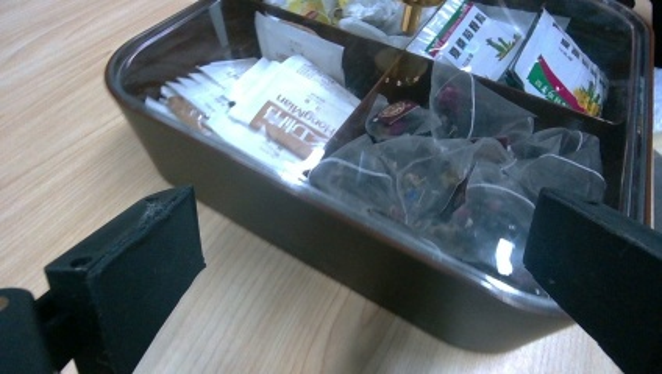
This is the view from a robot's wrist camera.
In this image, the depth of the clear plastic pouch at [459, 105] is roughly 18.3cm.
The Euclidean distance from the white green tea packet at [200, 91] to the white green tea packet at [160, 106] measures 2.6cm.
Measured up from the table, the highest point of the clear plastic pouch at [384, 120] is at 4.7cm.
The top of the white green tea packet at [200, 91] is 4.1cm above the table.
